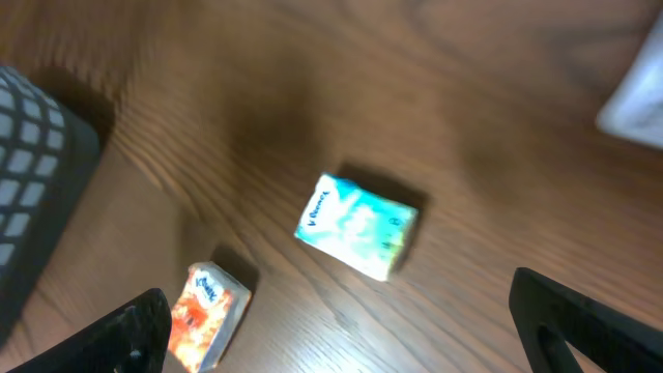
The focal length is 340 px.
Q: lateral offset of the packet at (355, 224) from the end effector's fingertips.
right 17 mm

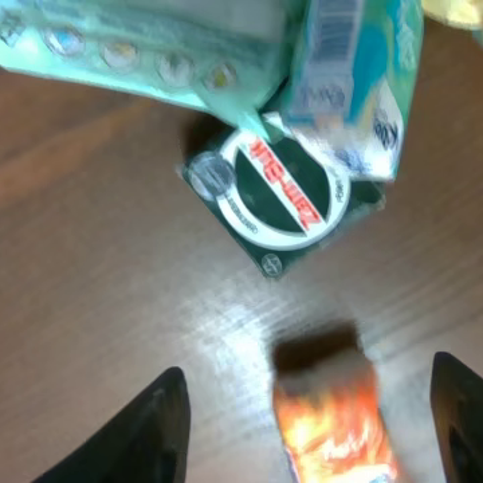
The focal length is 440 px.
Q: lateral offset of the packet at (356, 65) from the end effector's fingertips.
right 18 mm

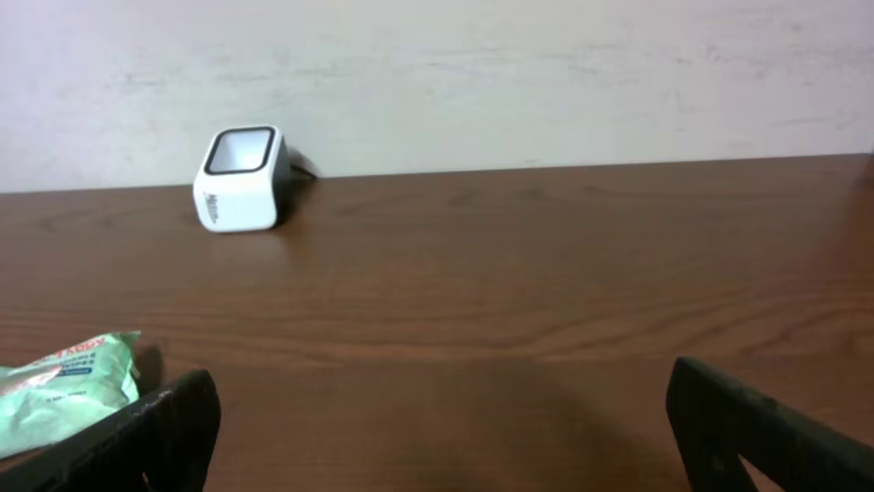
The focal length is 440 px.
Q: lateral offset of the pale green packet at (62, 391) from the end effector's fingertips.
left 232 mm

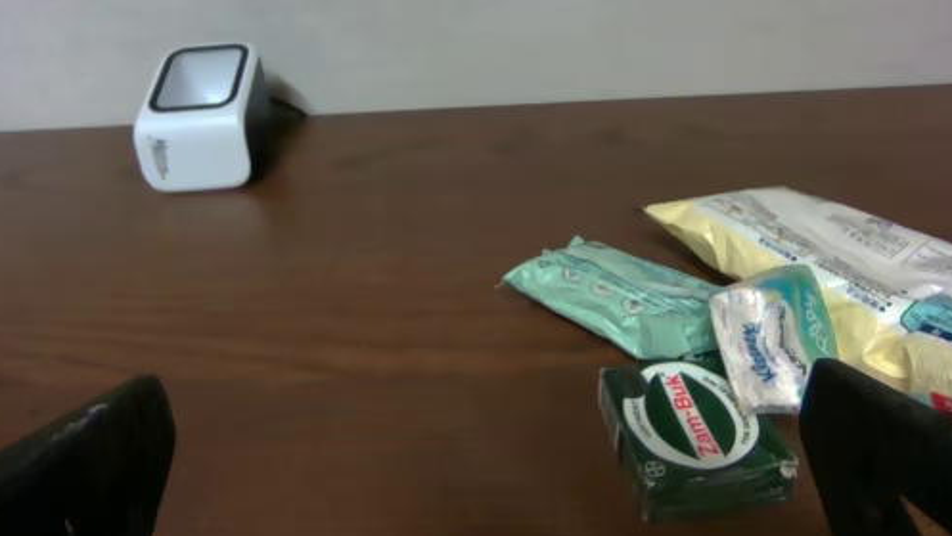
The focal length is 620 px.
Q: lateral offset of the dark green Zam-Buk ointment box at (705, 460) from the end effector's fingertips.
right 92 mm

